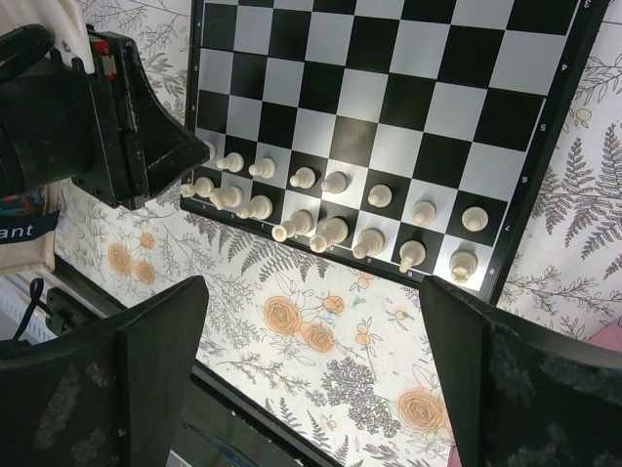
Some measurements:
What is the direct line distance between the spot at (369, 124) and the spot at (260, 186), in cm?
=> 10.4 cm.
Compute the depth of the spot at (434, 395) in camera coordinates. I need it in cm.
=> 31.3 cm.
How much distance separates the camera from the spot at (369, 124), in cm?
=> 26.7 cm.
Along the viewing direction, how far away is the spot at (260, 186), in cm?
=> 31.8 cm.
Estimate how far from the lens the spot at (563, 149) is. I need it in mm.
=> 236 mm.
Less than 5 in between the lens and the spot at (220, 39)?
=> No.
